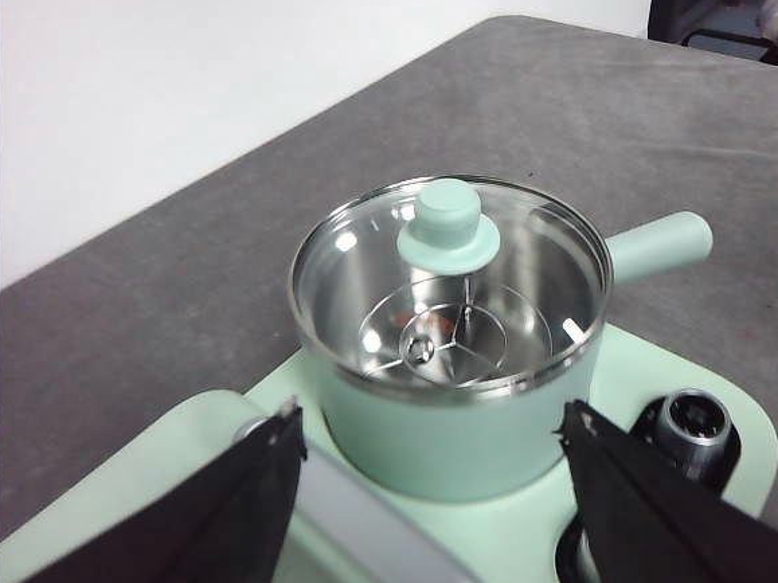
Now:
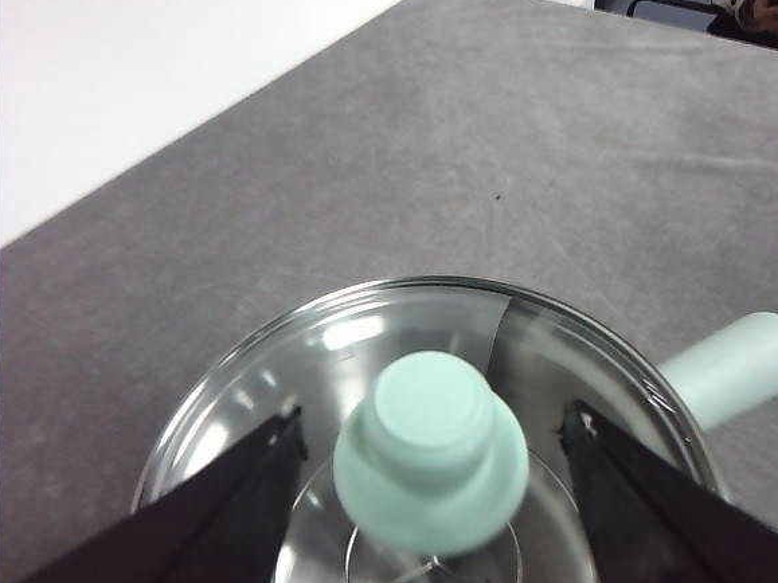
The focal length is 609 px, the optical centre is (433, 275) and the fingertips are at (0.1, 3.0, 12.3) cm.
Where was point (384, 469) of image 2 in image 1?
[425, 238]
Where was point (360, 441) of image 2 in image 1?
[413, 229]
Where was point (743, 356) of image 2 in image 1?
[664, 237]
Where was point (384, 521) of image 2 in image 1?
[424, 260]
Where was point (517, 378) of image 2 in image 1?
[517, 250]
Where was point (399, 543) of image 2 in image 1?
[430, 267]
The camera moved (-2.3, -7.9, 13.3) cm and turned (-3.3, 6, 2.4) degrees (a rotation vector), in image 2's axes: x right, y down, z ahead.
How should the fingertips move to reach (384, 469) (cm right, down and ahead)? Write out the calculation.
Match in image 1: (425, 238)
Lens distortion: small
Corrected for the turn = (425, 238) rotated by (3.3, -6, -2.4) degrees = (358, 204)
Shift in y = 204 − 469 = -265 px
Pixels from centre = 204 − 275 = -71 px
Depth = (focal length × move down − pixels from centre × move ahead) ÷ shift = (609 × (-7.9) − (-71) × 13.3) ÷ (-265) = (-4811.1 − (-944.3)) ÷ (-265) = -3866.8 ÷ (-265) = 14.6 cm
Right of the camera = (x − centre x) × depth ÷ focal length = (384 − 433) × 14.6 ÷ 609 = -1.2 cm
Down from the camera = (y − centre y) × depth ÷ focal length = (469 − 275) × 14.6 ÷ 609 = 4.7 cm
Offset = (right, down, depth) − fingertips = (-1.2, 4.7, 14.6) − (0.1, 3.0, 12.3) = (-1.3, 1.7, 2.3) cm
If I closed now, would that point be between the fingertips? no
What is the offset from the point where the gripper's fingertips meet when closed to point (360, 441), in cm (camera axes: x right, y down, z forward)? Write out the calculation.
Match in image 1: (413, 229)
Lens distortion: small
Corrected for the turn = (413, 229) rotated by (3.3, -6, -2.4) degrees = (346, 195)
Shift in y = 195 − 441 = -246 px
Pixels from centre = 195 − 275 = -80 px
Depth = (focal length × move down − pixels from centre × move ahead) ÷ shift = (609 × (-7.9) − (-80) × 13.3) ÷ (-246) = (-4811.1 − (-1064)) ÷ (-246) = -3747.1 ÷ (-246) = 15.2 cm
Right of the camera = (x − centre x) × depth ÷ focal length = (360 − 433) × 15.2 ÷ 609 = -1.8 cm
Down from the camera = (y − centre y) × depth ÷ focal length = (441 − 275) × 15.2 ÷ 609 = 4.1 cm
Offset = (right, down, depth) − fingertips = (-1.8, 4.1, 15.2) − (0.1, 3.0, 12.3) = (-1.9, 1.1, 2.9) cm
If I closed now, would that point be between the fingertips? no
